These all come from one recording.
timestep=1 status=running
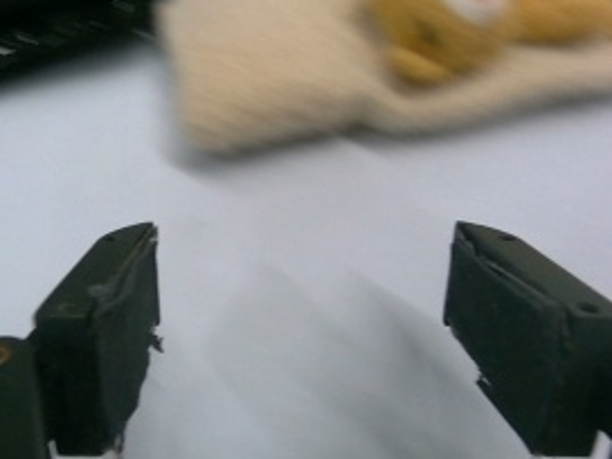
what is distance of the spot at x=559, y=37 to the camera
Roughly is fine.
16cm.
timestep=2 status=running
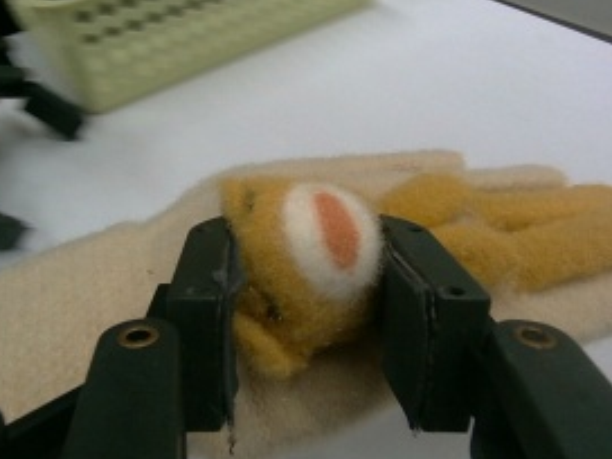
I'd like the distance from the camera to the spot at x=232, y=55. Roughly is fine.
37cm.
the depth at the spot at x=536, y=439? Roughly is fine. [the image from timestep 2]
6cm.
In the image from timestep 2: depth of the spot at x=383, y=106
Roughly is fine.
34cm.
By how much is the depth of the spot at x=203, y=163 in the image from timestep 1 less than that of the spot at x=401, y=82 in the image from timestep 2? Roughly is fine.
21cm.
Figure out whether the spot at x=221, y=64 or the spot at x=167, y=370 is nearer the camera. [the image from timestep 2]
The spot at x=167, y=370.
